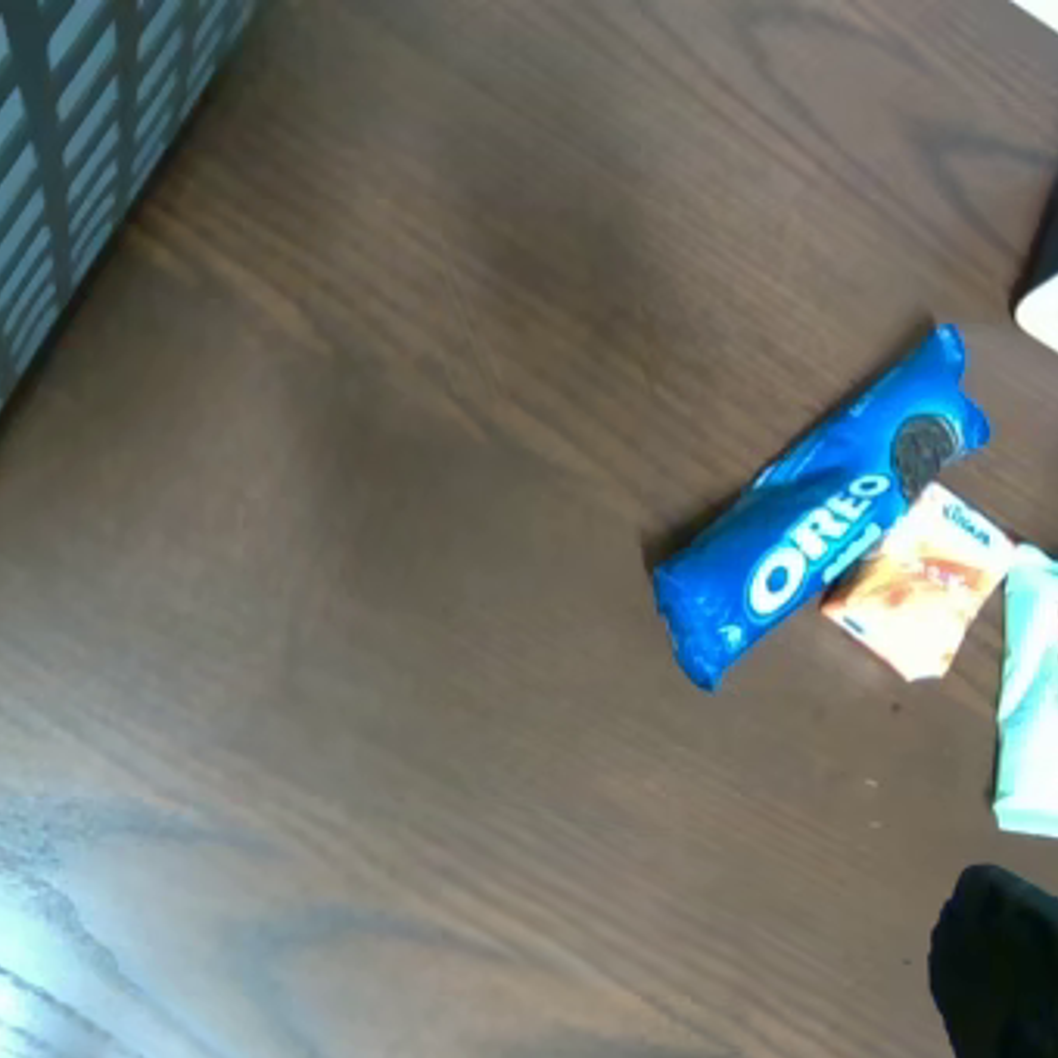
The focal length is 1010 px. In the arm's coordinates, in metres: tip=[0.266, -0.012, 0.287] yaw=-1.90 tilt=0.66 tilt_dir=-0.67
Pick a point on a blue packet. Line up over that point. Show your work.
Blue packet: pixel (826, 499)
Spot straight below the gripper: (245, 771)
Error right in the picture ~ 0.226 m
Error up in the picture ~ 0.110 m
Picture right, in the arm's axes = (cos(yaw), sin(yaw)) = (cos(-1.90), sin(-1.90)) = (-0.323, -0.946)
Picture up, in the arm's axes = (-sin(yaw), cos(yaw)) = (0.946, -0.323)
Move = error right * picture right + error up * picture up = 0.226 * (-0.323, -0.946) + 0.110 * (0.946, -0.323) = (0.031, -0.249) m
Goal = tip + move = (0.266, -0.012) + (0.031, -0.249) = (0.297, -0.261) m
Distance to move = sqrt(0.031**2 + (-0.249)**2) = 0.251 m
Already lined up (within 0.02 m)? 0.251 >= 0.02, so no
